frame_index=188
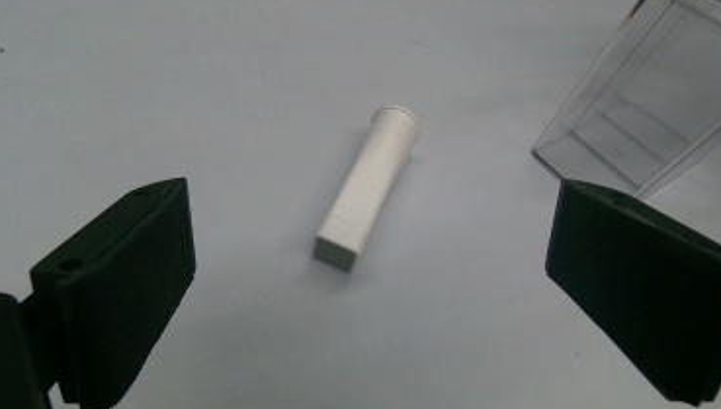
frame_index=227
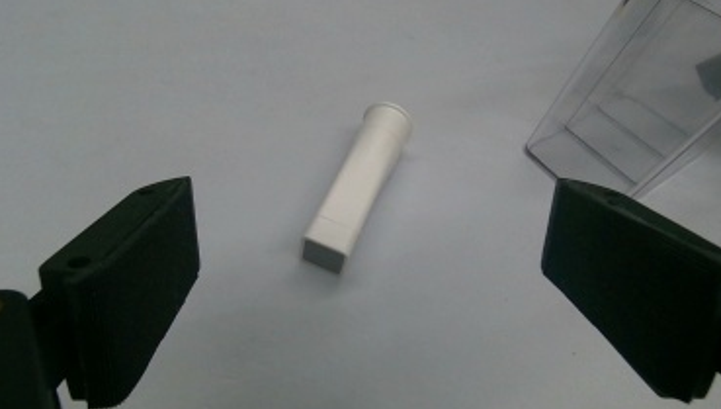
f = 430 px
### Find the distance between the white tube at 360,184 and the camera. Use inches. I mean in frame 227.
7.3 inches

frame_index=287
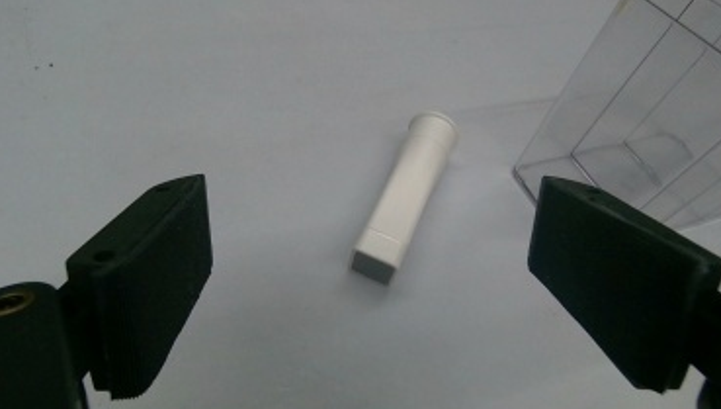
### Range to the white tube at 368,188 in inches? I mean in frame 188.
7.4 inches

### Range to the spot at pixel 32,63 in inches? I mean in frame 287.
9.2 inches

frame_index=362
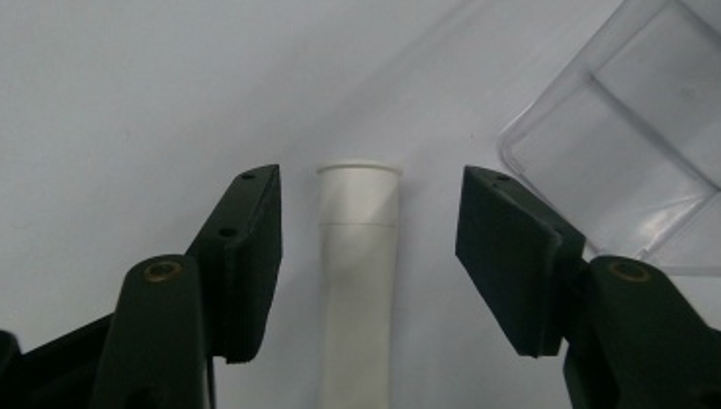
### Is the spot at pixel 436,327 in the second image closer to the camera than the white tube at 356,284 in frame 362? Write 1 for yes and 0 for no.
0

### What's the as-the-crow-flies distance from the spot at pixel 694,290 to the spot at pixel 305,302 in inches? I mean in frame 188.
5.1 inches

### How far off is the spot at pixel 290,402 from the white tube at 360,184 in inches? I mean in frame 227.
3.5 inches

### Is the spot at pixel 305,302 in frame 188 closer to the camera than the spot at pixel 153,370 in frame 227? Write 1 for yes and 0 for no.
0

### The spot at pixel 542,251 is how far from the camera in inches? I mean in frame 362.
3.0 inches

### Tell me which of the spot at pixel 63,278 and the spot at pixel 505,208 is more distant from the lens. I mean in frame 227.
the spot at pixel 505,208

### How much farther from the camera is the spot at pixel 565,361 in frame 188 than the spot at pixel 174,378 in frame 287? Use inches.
1.2 inches

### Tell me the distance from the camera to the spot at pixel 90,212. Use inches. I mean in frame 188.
6.9 inches

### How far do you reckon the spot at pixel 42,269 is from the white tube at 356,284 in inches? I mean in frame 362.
4.6 inches

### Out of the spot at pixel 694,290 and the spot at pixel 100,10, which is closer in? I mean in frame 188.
the spot at pixel 694,290

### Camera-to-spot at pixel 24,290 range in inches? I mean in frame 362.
5.8 inches

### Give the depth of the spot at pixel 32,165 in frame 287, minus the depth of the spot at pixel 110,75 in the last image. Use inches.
1.4 inches

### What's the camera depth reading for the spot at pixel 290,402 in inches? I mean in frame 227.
5.8 inches

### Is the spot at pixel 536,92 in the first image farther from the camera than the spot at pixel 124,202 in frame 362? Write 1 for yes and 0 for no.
1

